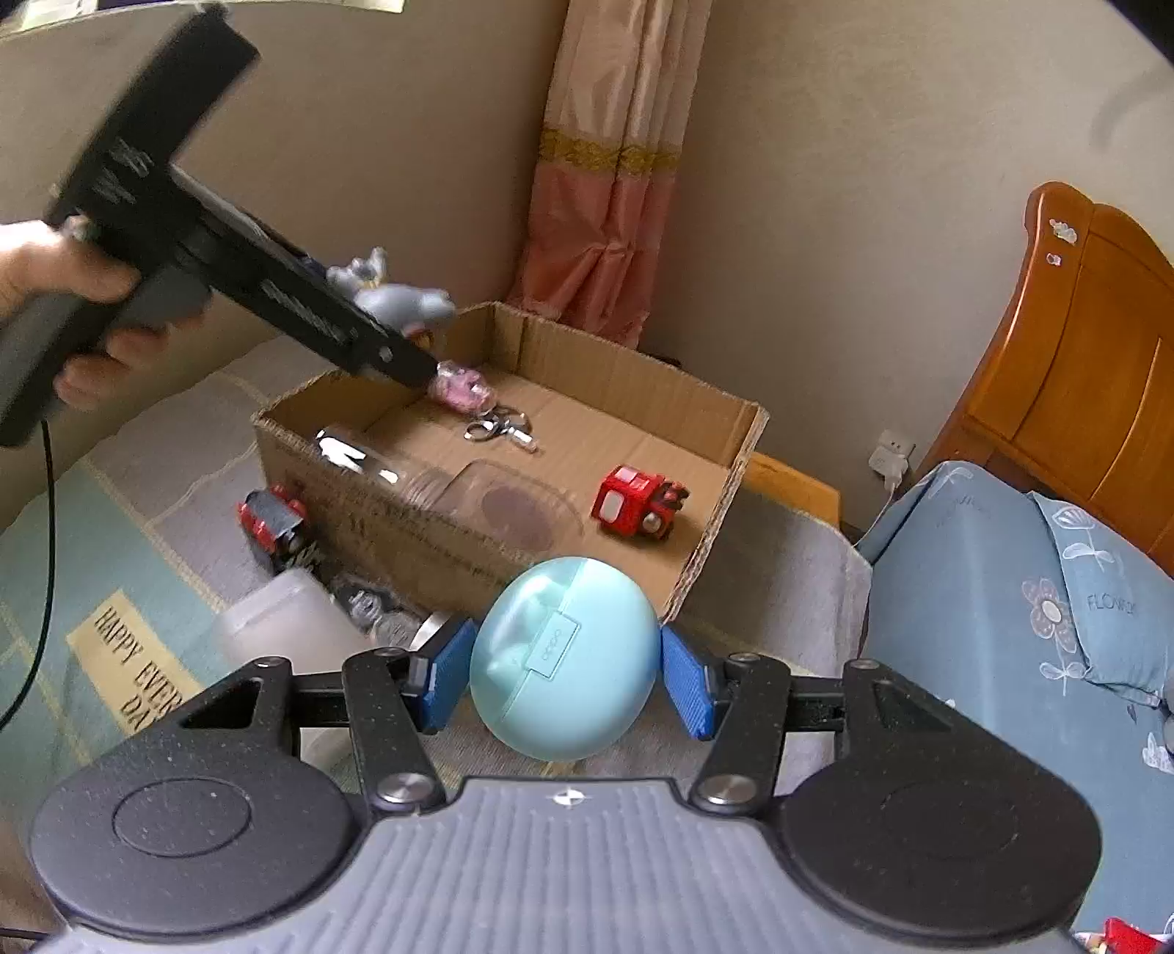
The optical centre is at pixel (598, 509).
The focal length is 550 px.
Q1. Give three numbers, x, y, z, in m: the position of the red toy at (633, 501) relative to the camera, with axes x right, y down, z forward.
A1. [0.037, -0.002, 0.325]

